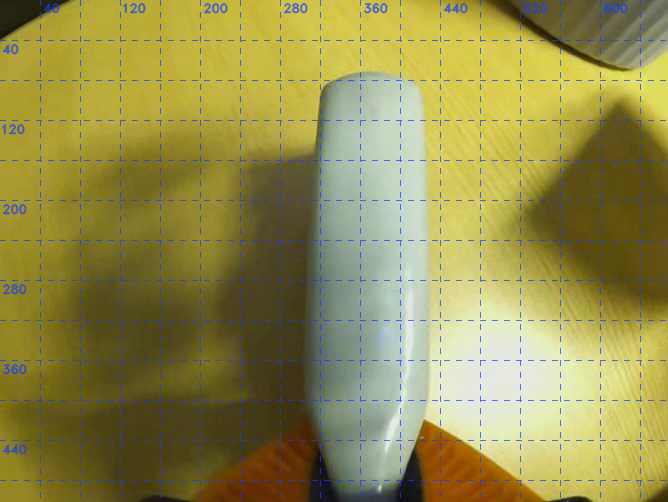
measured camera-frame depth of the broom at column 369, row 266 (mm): 102
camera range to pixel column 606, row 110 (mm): 193
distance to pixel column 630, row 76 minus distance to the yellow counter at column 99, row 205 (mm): 33
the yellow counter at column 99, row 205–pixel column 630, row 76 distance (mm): 386
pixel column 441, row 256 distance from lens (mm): 169
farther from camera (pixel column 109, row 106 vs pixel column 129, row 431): pixel column 109, row 106
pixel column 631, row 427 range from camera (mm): 145
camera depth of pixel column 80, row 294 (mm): 162
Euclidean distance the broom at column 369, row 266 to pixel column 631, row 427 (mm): 199
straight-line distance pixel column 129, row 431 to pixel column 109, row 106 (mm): 203
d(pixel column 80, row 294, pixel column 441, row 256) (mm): 180
